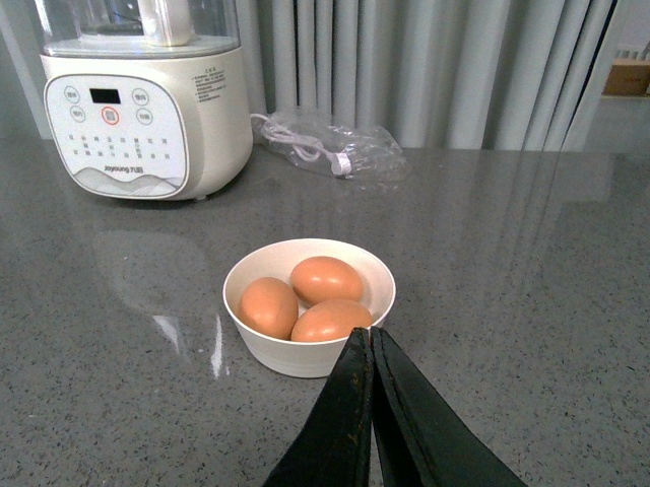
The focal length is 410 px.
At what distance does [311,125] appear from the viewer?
23.78 inches

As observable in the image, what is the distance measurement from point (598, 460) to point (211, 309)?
0.891 feet

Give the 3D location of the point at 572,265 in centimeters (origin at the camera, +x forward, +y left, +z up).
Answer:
(38.4, -23.6, -1.6)

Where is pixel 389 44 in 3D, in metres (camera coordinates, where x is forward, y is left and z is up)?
(0.622, -0.098, 0.317)

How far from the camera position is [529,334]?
304 mm

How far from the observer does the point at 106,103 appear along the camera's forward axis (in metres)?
0.399

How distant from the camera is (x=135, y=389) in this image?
0.847ft

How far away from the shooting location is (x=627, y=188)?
0.545m

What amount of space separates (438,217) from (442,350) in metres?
0.213

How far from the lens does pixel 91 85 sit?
15.41 inches

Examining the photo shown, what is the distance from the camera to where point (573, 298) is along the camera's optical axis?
0.340 meters

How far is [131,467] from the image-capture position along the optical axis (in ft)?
0.706

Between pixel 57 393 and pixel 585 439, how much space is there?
32.2 centimetres

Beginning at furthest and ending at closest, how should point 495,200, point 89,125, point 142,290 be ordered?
1. point 495,200
2. point 89,125
3. point 142,290

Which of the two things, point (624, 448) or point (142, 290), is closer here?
point (624, 448)

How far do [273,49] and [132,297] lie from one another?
0.456m

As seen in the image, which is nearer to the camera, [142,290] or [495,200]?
[142,290]

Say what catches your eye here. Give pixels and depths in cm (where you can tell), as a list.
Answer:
- cable (342, 163)
- white bowl (306, 355): 24.0 cm
